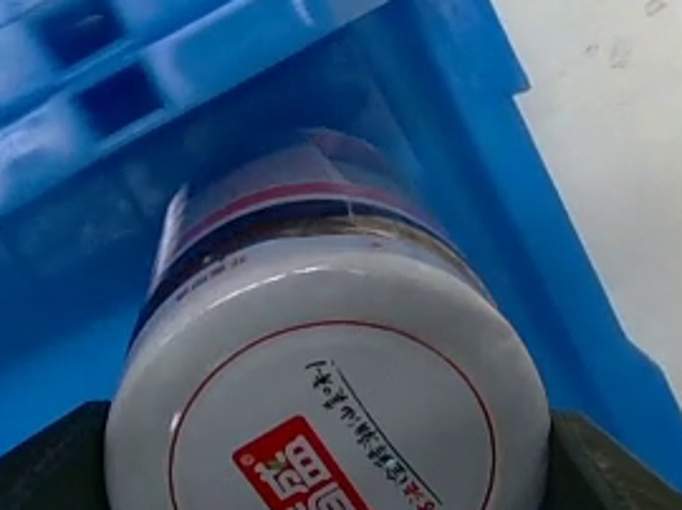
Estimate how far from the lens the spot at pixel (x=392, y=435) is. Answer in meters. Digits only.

0.13

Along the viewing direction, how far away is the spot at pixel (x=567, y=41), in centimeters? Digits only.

25

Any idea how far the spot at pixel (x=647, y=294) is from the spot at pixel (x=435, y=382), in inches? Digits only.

6

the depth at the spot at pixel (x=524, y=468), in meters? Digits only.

0.13

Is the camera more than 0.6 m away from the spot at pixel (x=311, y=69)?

No.

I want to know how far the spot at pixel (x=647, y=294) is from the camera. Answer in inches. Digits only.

11

